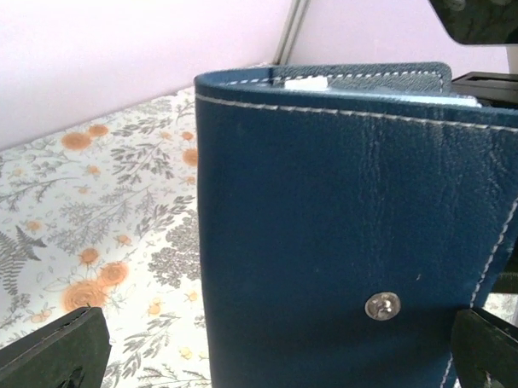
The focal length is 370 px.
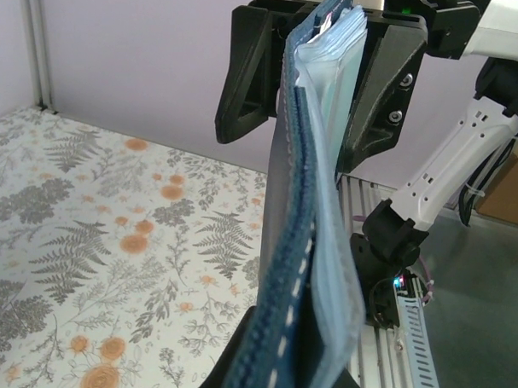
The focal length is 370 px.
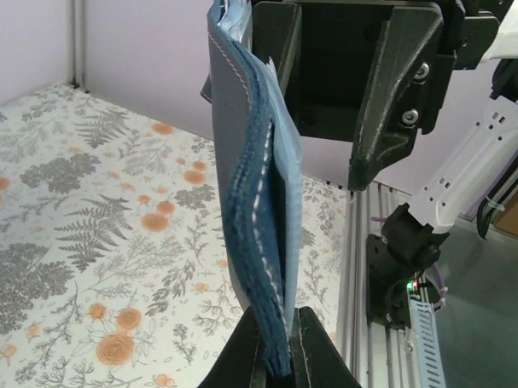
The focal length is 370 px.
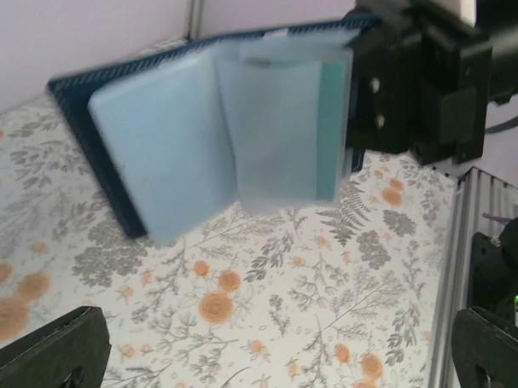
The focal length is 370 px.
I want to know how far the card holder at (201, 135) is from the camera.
0.188 m.
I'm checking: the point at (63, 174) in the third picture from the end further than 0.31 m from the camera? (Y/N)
Y.
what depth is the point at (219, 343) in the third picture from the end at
0.488 m.
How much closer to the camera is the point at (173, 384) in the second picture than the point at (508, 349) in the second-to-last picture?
0.148 m.
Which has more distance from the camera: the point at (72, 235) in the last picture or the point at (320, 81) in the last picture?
The point at (72, 235) in the last picture.
